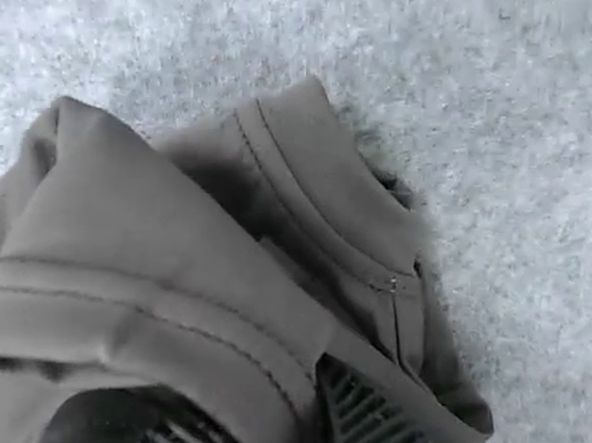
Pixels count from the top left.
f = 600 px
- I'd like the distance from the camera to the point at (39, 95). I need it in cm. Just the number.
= 19.6
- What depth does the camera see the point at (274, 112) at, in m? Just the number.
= 0.179
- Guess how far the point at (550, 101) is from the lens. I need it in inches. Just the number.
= 7.8
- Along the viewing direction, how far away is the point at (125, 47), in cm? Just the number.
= 19.4
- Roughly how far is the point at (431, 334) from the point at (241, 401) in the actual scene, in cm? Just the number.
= 10.5
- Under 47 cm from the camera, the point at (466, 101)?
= yep
